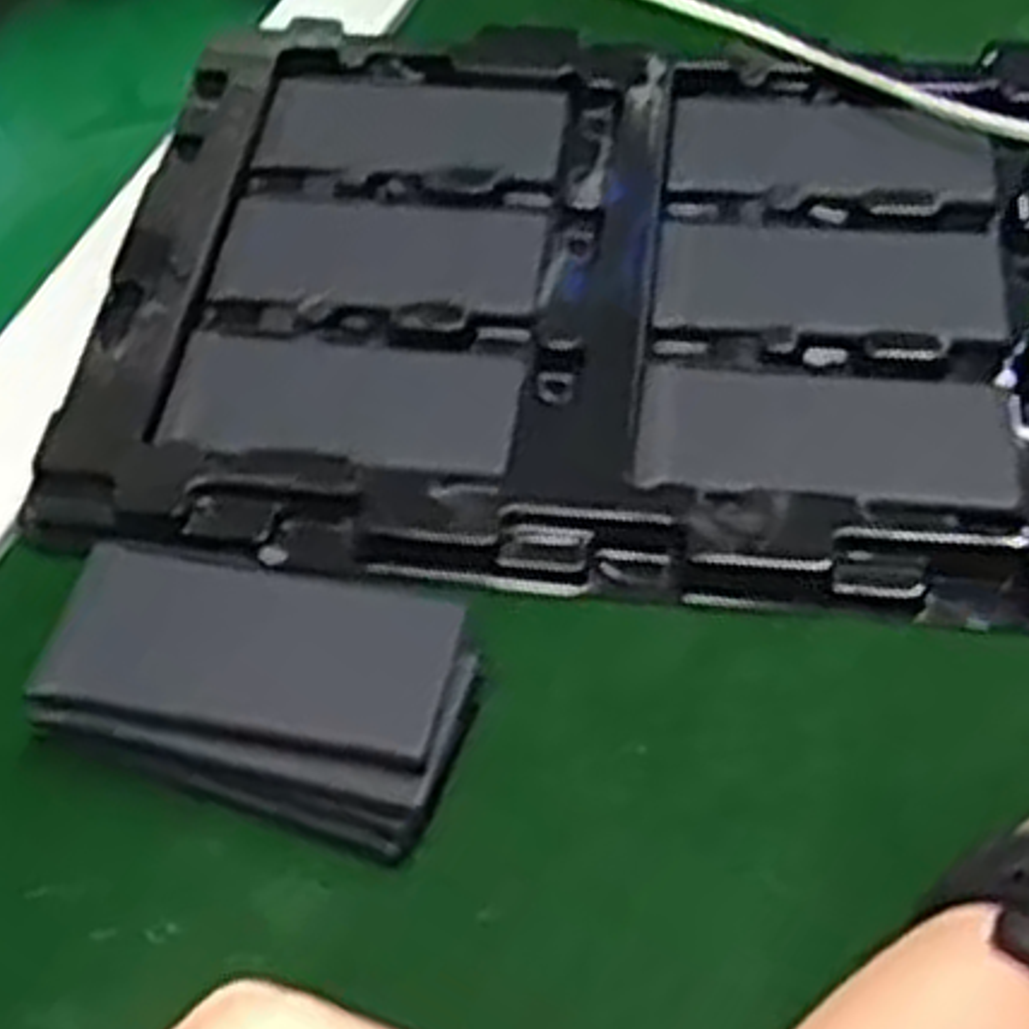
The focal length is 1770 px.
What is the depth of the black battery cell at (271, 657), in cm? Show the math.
Edge pixels: (59, 619), (450, 685)
True size ≈ 8.6 cm
Apparent size = sqrt((450 - 59)^2 + (685 - 619)^2) = 397 px
Depth = focal length * true size / apparent size = 1770 * 8.6 / 397 = 38.3 cm
